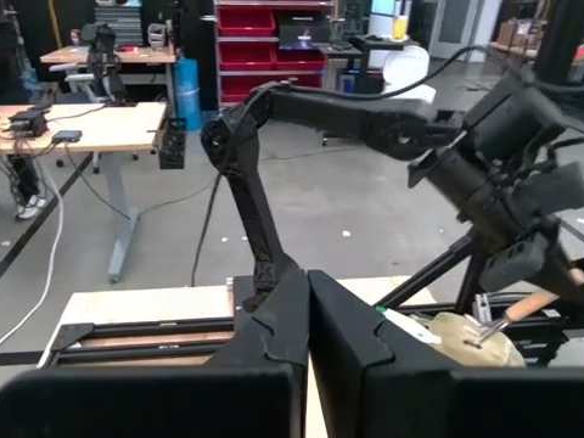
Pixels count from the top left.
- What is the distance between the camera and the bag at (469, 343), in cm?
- Around 60.2 cm.
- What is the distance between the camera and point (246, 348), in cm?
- Around 6.3 cm.
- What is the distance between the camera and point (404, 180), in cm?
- Around 343.4 cm.
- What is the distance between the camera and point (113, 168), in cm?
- Around 219.8 cm.
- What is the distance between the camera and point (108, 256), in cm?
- Around 232.2 cm.
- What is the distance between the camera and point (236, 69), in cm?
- Around 410.9 cm.
